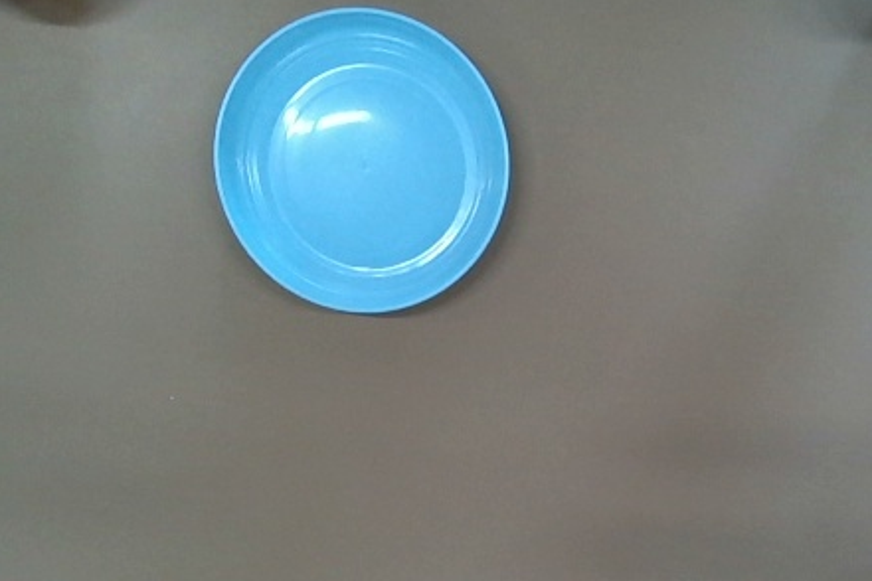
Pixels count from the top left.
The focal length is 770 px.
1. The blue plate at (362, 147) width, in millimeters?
199 millimeters.
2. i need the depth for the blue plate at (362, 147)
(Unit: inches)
20.9 inches.
